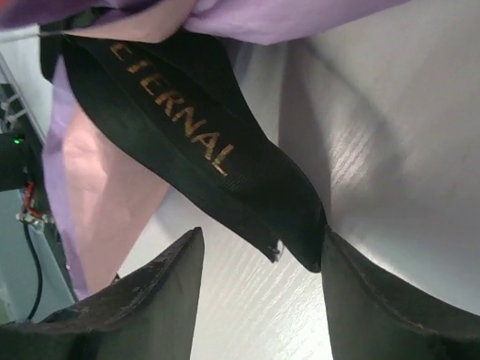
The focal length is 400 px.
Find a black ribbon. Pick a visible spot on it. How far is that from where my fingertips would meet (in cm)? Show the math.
Where the fingertips would meet: at (261, 238), depth ≈ 14.9 cm
Black ribbon: at (158, 94), depth ≈ 14.1 cm
Forward = object depth − fingertip depth = 14.1 − 14.9 = -0.8 cm
Right of the fingertips ≈ -3.7 cm
Down from the fingertips ≈ -5.2 cm
Total distance = √(forward² + right² + down²) = √((-0.8)² + (-3.7)² + (-5.2)²) = 6.4 cm
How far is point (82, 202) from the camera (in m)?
0.172
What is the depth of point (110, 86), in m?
0.145
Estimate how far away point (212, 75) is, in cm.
14.7
